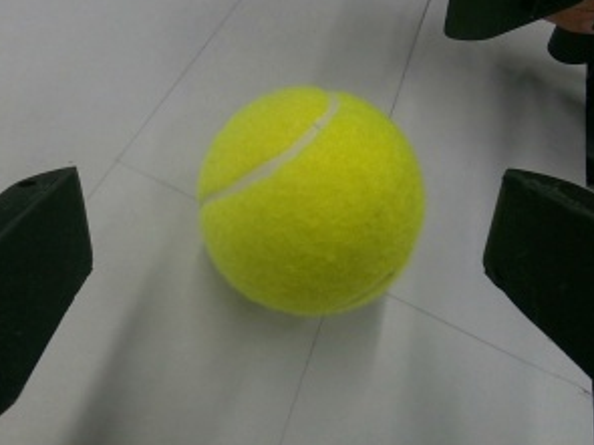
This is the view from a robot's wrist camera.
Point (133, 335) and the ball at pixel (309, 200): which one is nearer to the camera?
The ball at pixel (309, 200) sits closer.

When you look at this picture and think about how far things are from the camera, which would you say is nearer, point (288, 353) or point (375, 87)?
Point (288, 353) is closer to the camera.

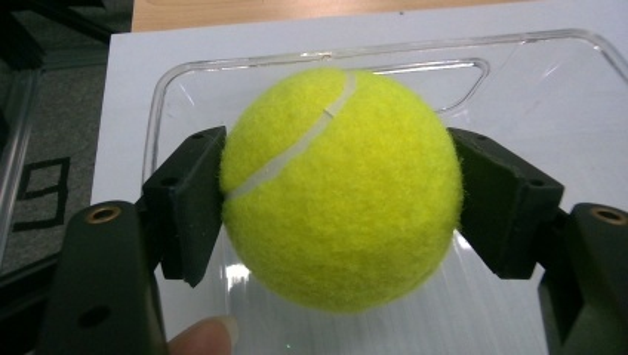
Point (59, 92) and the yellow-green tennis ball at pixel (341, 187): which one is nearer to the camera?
The yellow-green tennis ball at pixel (341, 187) sits closer.

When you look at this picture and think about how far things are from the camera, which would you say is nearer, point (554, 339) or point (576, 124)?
Point (554, 339) is closer to the camera.

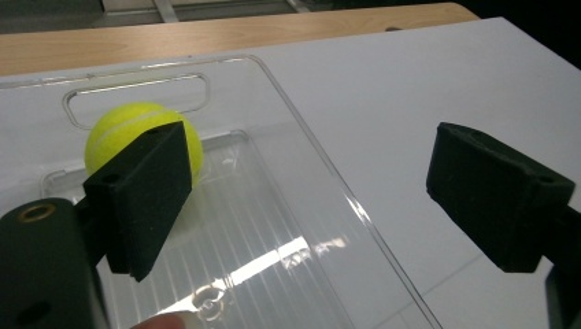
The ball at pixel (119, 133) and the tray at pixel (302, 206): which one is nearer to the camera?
The ball sits closer.

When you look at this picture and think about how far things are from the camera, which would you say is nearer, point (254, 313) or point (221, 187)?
Point (254, 313) is closer to the camera.

